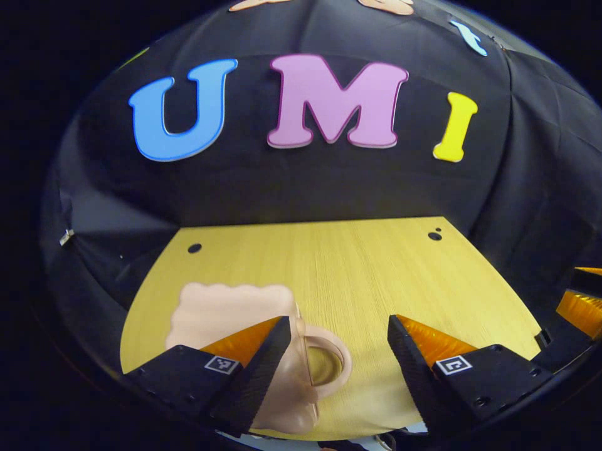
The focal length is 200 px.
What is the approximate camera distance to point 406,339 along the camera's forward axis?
3.58 inches

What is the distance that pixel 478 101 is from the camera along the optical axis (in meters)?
0.312

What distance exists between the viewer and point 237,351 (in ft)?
0.299

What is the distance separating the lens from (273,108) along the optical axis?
1.414ft

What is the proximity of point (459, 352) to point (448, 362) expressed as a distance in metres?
0.018

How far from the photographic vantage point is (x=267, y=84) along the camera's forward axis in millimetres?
383

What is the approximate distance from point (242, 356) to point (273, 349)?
2.3 cm

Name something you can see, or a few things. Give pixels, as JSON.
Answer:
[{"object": "small pale pink suitcase", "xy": [225, 309]}, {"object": "wooden table", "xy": [365, 275]}]

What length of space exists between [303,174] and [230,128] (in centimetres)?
26.4

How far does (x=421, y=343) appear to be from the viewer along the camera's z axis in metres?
0.082

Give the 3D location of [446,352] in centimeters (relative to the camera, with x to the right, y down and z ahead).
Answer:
(7.2, 7.9, 6.5)

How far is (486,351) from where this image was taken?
0.149 ft

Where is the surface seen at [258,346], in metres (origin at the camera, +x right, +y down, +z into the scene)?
(-0.030, 0.081, 0.099)

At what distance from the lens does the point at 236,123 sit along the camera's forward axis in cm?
45.4
